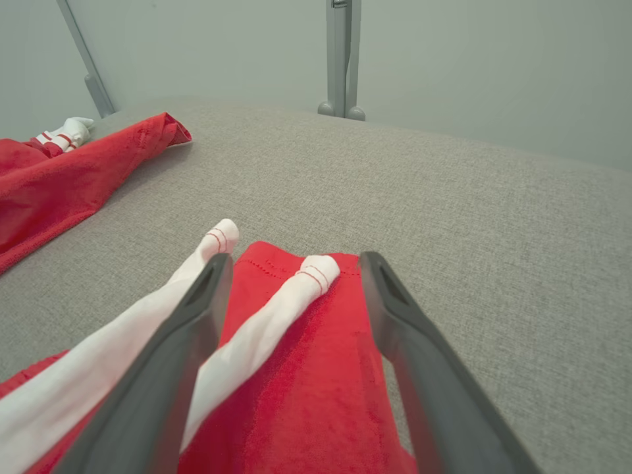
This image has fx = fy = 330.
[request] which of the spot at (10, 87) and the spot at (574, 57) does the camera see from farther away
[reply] The spot at (10, 87) is further.
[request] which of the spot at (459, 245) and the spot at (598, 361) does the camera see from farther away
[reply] The spot at (459, 245) is further.
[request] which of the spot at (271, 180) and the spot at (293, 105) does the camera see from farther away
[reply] The spot at (293, 105) is further.
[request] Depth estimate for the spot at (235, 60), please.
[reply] Close to 73.3 centimetres.
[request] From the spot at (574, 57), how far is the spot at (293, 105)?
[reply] The distance is about 48.8 centimetres.
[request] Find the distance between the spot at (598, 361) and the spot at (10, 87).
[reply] Estimated: 131.6 centimetres.
